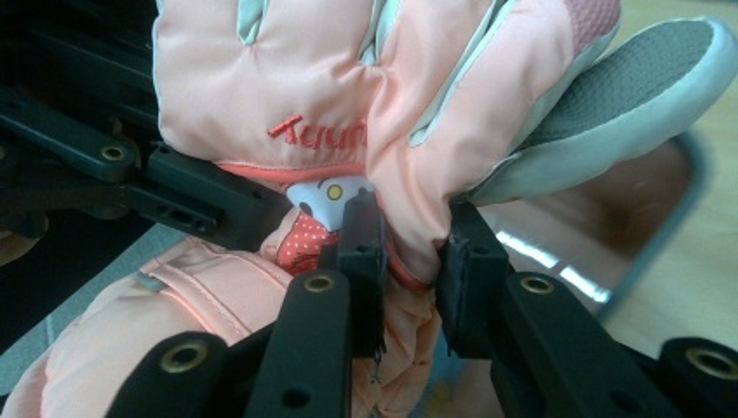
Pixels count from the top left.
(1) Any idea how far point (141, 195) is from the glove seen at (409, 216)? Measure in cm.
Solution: 6.3 centimeters
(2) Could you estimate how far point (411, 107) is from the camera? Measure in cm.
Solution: 8.4 centimeters
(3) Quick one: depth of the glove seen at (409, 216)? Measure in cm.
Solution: 8.8 centimeters
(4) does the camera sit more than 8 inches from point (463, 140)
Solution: no
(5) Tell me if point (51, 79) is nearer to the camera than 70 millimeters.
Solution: no
